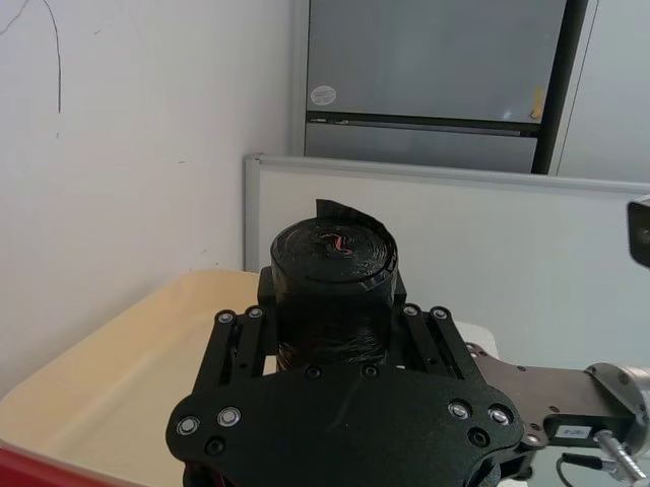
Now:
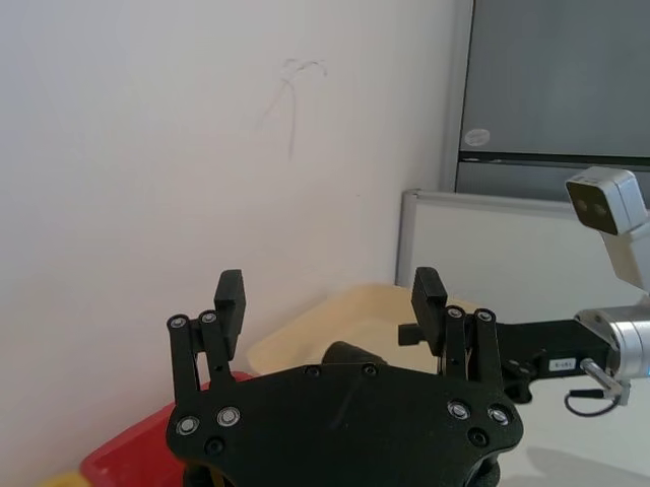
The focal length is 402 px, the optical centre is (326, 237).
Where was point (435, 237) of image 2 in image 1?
[283, 207]
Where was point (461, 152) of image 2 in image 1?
[308, 112]
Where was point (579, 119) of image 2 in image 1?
[420, 79]
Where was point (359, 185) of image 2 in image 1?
[182, 149]
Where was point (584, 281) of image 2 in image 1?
[430, 244]
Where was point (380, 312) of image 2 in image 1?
[222, 300]
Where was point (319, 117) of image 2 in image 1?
[107, 54]
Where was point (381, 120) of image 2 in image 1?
[206, 67]
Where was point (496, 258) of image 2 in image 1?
hidden
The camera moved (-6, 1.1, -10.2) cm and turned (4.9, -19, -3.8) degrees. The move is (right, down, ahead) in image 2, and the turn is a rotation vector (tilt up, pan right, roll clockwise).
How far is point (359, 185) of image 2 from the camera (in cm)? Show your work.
In image 1: (182, 149)
Lens distortion: small
With the camera's turn undone = (182, 149) rotated by (-4.9, 19, 3.8) degrees = (327, 184)
Shift in x = 327 - 359 = -32 px
Pixels from centre = 327 - 326 = 1 px
Depth = (focal length * move right - pixels from centre * move ahead) / shift = (402 * (-6) - 1 * (-10.2)) / (-32) = (-2412 - (-10.2)) / (-32) = -2401.8 / (-32) = 75.1 cm
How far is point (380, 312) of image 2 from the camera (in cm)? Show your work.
In image 1: (222, 300)
Lens distortion: small
With the camera's turn undone = (222, 300) rotated by (-4.9, 19, 3.8) degrees = (352, 331)
Shift in x = 352 - 380 = -28 px
Pixels from centre = 352 - 326 = 26 px
Depth = (focal length * move right - pixels from centre * move ahead) / shift = (402 * (-6) - 26 * (-10.2)) / (-28) = (-2412 - (-265.2)) / (-28) = -2146.8 / (-28) = 76.7 cm
